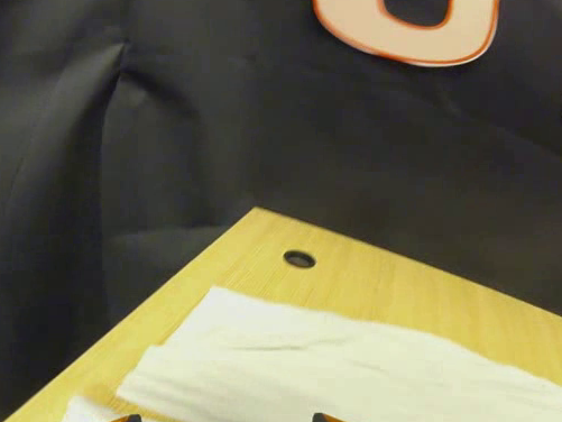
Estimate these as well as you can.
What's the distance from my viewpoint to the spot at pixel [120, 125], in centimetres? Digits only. 62.9
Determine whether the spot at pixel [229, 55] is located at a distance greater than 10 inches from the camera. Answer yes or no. Yes.
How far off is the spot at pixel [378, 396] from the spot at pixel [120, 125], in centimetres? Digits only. 66.4
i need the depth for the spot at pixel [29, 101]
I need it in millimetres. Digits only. 462
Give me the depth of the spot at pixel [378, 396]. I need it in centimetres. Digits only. 34.3
